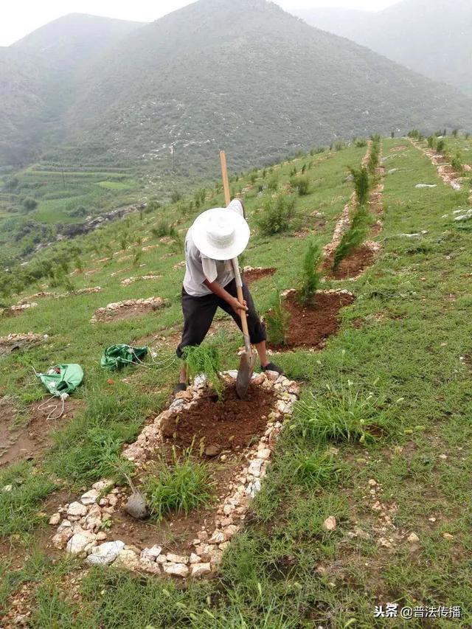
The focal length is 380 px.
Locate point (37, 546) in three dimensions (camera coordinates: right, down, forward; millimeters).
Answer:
(-1432, 1674, 2740)

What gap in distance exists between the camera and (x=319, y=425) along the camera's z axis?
322 centimetres

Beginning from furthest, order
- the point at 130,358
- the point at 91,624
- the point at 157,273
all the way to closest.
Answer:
1. the point at 157,273
2. the point at 130,358
3. the point at 91,624

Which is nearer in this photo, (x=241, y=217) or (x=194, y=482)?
(x=194, y=482)

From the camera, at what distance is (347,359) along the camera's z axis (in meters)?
4.12

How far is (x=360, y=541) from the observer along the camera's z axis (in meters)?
2.41

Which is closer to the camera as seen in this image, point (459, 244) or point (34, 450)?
point (34, 450)

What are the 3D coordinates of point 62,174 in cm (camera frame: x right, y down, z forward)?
(-2898, -2338, 6347)

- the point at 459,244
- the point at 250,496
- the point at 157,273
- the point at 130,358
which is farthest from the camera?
the point at 157,273

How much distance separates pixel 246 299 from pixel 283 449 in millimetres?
1474

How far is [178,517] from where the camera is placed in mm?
2857

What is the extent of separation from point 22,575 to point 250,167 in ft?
160

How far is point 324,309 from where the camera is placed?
5391 millimetres

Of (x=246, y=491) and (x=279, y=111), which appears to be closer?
(x=246, y=491)

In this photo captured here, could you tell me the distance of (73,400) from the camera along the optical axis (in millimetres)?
4648

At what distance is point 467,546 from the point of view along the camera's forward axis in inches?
90.0

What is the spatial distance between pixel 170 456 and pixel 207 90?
7680cm

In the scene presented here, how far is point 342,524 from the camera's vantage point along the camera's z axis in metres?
2.53

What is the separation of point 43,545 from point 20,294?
12322 millimetres

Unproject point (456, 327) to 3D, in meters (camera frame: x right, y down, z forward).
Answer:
(2.48, 0.15, 4.27)

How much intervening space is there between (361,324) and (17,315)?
8.34 metres

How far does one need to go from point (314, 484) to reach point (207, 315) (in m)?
1.84

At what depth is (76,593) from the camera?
2.41 meters
